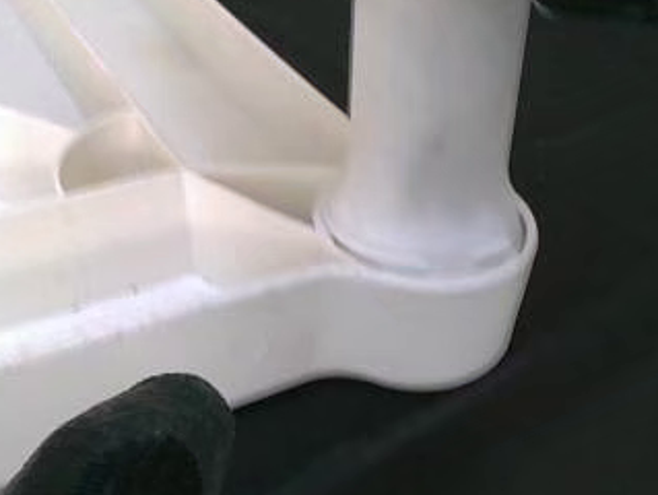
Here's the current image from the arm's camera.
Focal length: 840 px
<question>Of pixel (21, 409) and pixel (496, 176), which has the smaller depth?</question>
<answer>Pixel (21, 409).</answer>
<question>How far back from the lens is pixel (520, 36)? A rough figure will do. Spell it out.</question>
<answer>One hundred eighty-eight millimetres.</answer>
<question>Please report the distance between the lens and pixel (368, 75). A rough figure will do. Spell it out.</question>
<answer>One hundred ninety-eight millimetres.</answer>
<question>depth from camera for pixel (362, 157)
A rough figure will do. Spell it out.</question>
<answer>Two hundred seven millimetres.</answer>
<question>What depth would a depth sensor at the camera report for pixel (359, 139)? A rough figure will do. Spell it out.</question>
<answer>Two hundred seven millimetres.</answer>
<question>Guess how far pixel (475, 176) is from the lens. A rough figure will do. Spell it out.</question>
<answer>Two hundred one millimetres.</answer>
